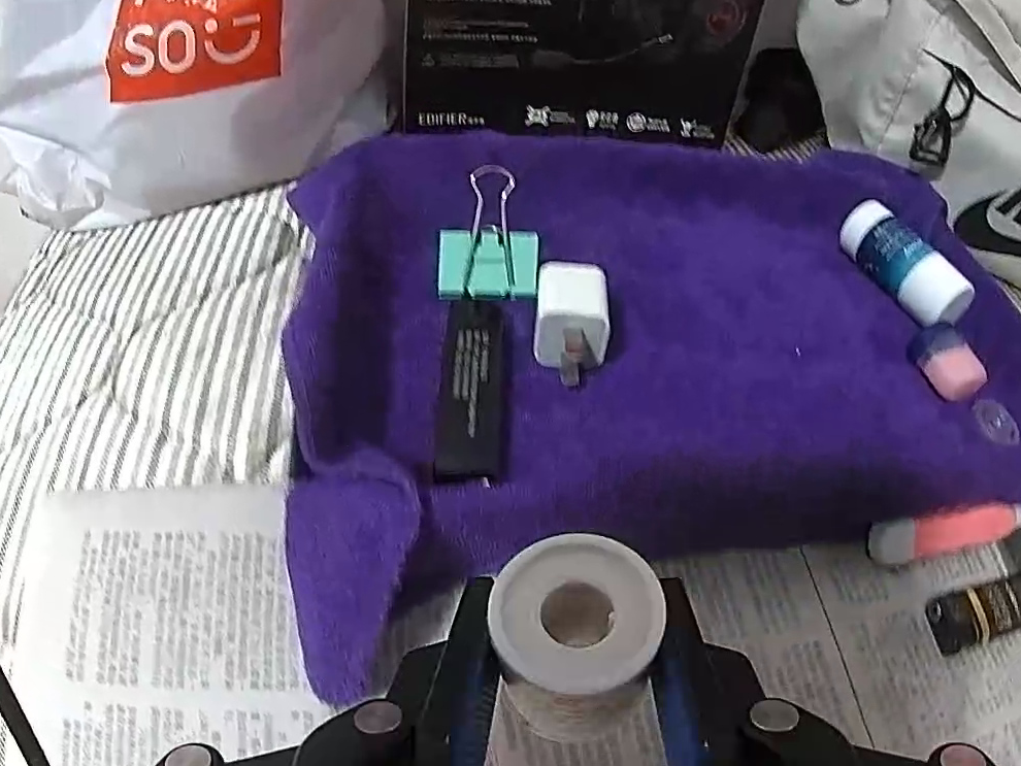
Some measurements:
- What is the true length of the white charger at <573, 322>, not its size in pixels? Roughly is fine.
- about 5cm
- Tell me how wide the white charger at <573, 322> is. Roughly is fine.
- about 3cm
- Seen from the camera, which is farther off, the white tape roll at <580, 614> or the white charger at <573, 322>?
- the white charger
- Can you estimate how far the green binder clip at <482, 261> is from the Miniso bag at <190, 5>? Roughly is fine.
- about 18cm
